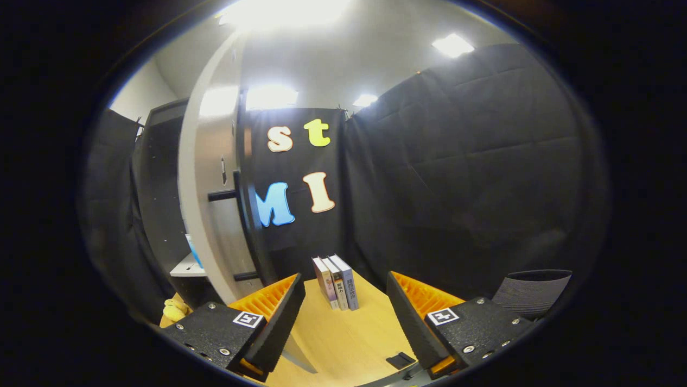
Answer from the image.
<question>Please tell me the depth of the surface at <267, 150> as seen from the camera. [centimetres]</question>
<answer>Looks like 157.8 centimetres.</answer>
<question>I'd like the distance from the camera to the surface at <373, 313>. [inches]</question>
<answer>Depth: 20.9 inches.</answer>
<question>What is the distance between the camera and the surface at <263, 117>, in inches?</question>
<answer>About 64.4 inches.</answer>
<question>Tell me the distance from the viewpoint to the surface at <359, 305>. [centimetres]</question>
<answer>Its depth is about 59.8 centimetres.</answer>
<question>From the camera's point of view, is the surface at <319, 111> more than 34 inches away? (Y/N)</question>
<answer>Y</answer>
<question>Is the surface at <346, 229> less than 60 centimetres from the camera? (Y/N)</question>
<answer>N</answer>
